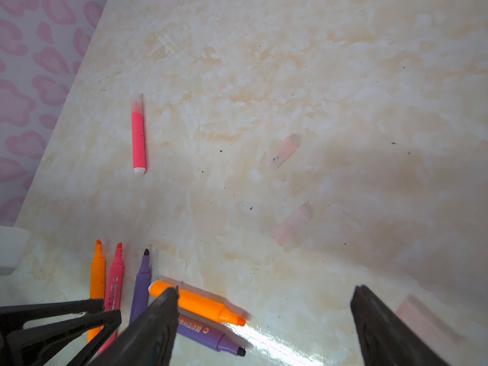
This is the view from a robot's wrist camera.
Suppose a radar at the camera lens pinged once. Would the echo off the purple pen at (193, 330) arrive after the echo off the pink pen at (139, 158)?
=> No.
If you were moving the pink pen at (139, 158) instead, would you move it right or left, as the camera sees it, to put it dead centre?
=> Right.
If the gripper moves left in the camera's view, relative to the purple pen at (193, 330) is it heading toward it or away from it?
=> Toward it.
